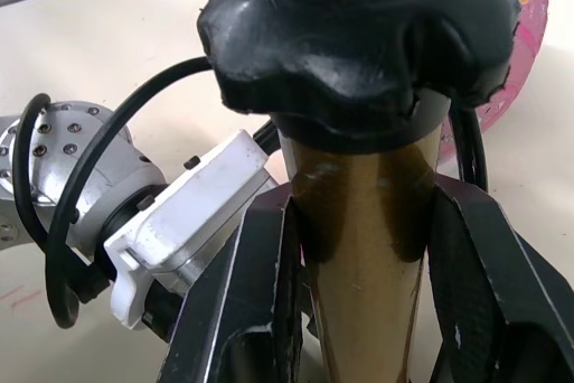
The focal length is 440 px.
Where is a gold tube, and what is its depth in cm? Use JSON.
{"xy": [364, 204], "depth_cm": 7.6}
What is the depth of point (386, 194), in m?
0.075
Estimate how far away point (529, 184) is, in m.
0.249
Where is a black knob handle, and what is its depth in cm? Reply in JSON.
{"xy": [331, 30], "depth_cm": 5.9}
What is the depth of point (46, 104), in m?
0.202
